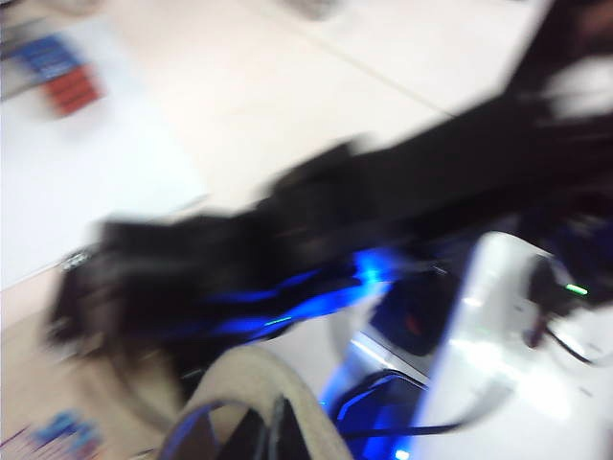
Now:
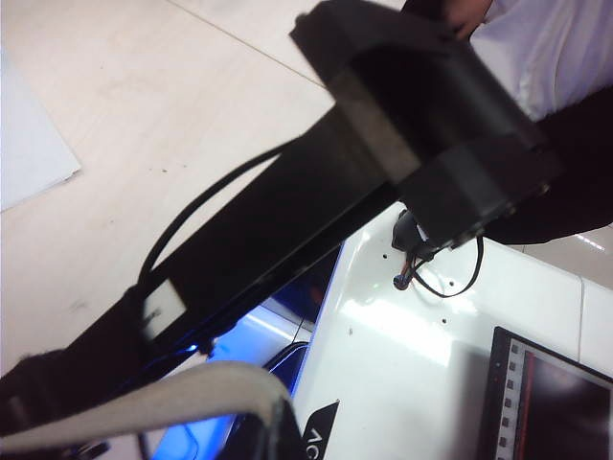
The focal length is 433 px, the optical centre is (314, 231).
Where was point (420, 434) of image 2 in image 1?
out of view
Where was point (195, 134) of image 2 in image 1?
hidden
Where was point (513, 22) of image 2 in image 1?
out of view
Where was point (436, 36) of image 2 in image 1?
moved
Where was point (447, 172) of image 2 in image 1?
moved
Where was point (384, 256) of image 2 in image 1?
[513, 306]
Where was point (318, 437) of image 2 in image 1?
out of view
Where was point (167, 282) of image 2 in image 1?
moved
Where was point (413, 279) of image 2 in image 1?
[544, 336]
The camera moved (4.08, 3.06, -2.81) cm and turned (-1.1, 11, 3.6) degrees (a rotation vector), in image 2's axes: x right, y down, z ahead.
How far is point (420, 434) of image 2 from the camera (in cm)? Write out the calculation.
In image 1: out of view, so can't triangulate
Estimated depth ~ 48.0 cm
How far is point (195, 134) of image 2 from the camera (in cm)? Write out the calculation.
In image 1: hidden, so can't triangulate
Estimated depth ~ 54.7 cm
